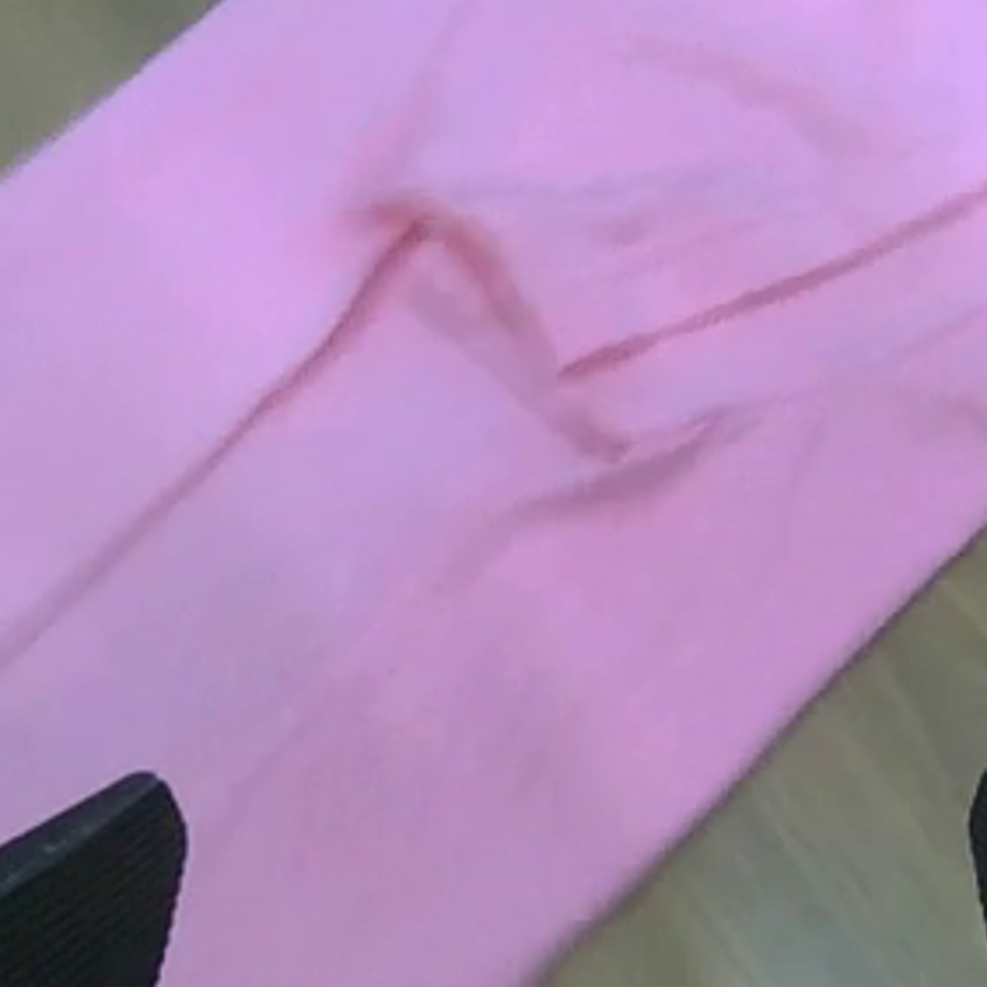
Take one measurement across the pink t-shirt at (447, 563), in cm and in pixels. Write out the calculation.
True size ≈ 24.0 cm
Endpoints: (39, 153), (698, 815)
Apparent size = sqrt((698 - 39)^2 + (815 - 153)^2) = 934 px
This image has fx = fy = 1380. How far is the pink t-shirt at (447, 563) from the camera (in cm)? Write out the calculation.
Depth = focal length * true size / apparent size = 1380 * 24.0 / 934 = 35.5 cm
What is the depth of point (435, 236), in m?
0.359
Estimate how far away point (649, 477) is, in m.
0.351
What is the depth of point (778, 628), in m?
0.347
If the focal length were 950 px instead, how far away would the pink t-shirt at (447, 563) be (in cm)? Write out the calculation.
Depth = focal length * true size / apparent size = 950 * 24.0 / 934 = 24.4 cm
